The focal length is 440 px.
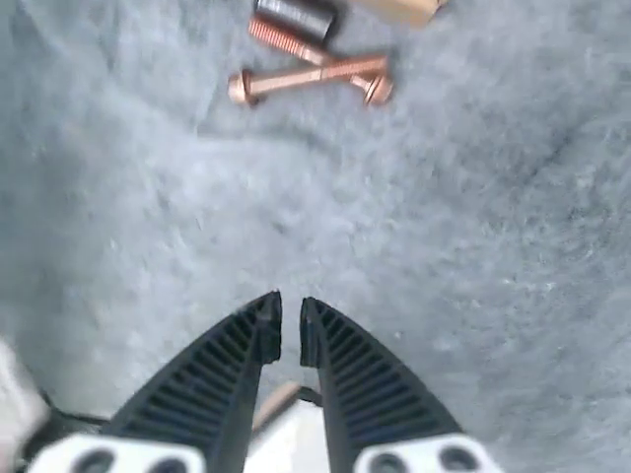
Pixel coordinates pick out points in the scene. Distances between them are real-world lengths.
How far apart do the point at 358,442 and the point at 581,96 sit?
20.9cm

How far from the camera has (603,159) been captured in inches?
8.74

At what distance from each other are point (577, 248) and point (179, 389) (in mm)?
215

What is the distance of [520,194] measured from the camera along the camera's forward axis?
228mm

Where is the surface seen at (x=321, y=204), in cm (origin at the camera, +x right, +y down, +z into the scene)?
(-0.1, -1.7, 23.4)

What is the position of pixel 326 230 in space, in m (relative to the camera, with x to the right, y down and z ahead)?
(0.001, -0.004, 0.237)

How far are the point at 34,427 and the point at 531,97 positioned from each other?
32.9 centimetres

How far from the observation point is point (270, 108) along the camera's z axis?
0.226 metres

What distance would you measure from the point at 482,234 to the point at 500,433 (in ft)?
0.386

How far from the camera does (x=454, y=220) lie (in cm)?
23.2

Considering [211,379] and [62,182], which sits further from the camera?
[62,182]

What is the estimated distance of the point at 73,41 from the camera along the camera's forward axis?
0.227 meters

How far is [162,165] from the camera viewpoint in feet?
0.770

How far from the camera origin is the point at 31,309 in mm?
254

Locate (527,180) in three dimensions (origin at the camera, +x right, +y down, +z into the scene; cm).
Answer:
(10.3, -2.9, 22.6)

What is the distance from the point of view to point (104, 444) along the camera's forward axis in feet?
0.240

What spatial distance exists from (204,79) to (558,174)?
0.607 ft

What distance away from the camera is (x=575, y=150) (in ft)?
0.729

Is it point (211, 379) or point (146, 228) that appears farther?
point (146, 228)

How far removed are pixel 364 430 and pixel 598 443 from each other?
239mm
